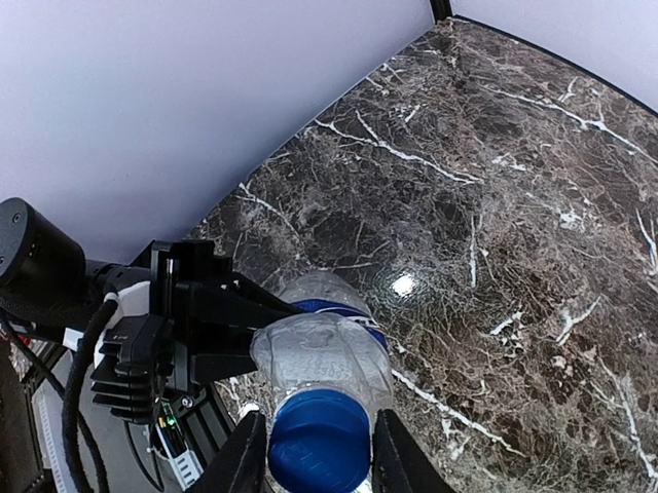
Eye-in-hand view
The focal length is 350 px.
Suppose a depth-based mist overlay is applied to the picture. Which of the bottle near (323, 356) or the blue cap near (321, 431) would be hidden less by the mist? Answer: the blue cap
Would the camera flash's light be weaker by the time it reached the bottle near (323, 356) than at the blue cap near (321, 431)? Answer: yes
